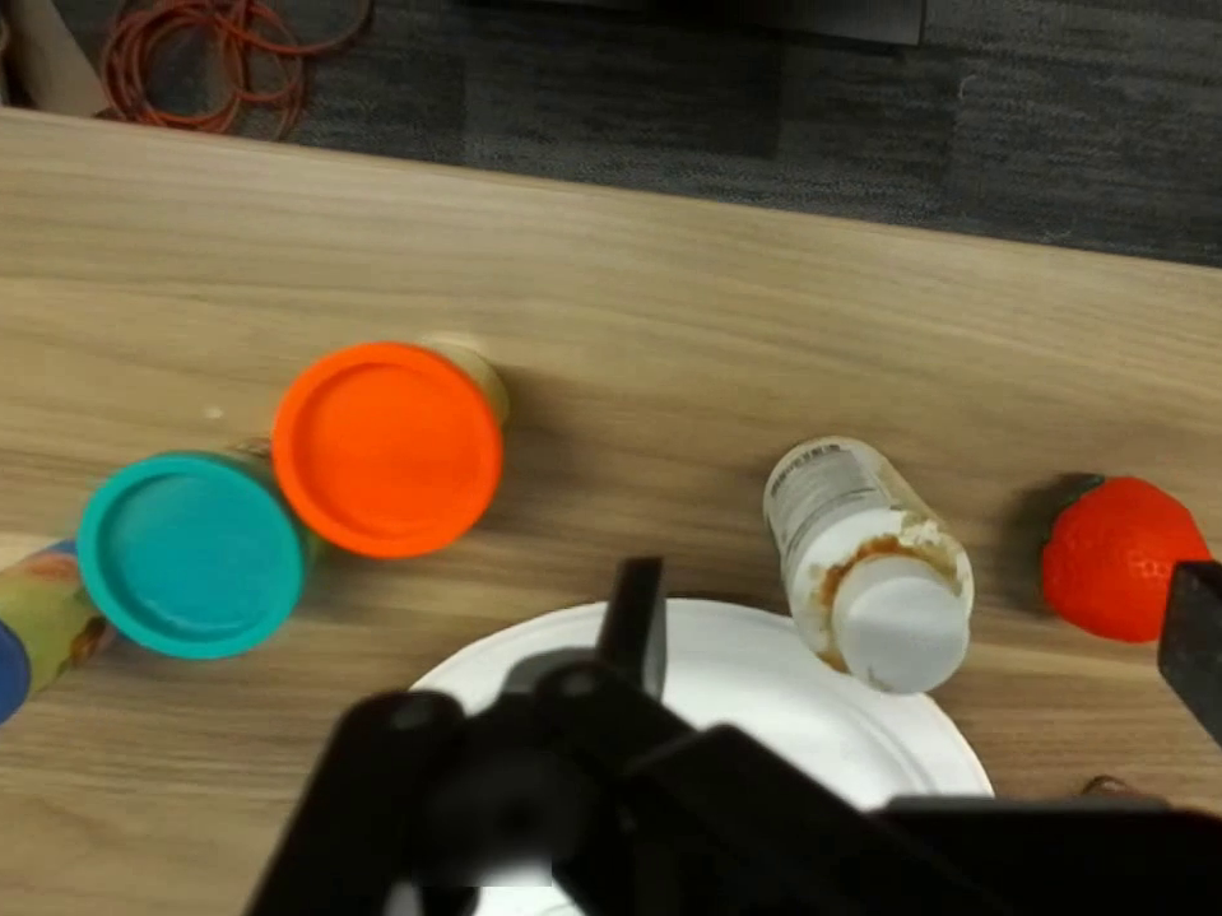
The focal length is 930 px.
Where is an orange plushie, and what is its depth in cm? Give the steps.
Position in the image: (1125, 561)
Opposite edges: (1075, 625), (1163, 492)
Span in pixels = √((1163 − 1075)² + (625 − 492)²) = 159 px
Actual span ≈ 4.4 cm
Distance from the camera = focal length × actual span ÷ span in pixels = 930 × 4.4 ÷ 159 = 25.7 cm
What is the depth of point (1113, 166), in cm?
132.6
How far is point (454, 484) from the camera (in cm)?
22.2
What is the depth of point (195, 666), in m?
0.29
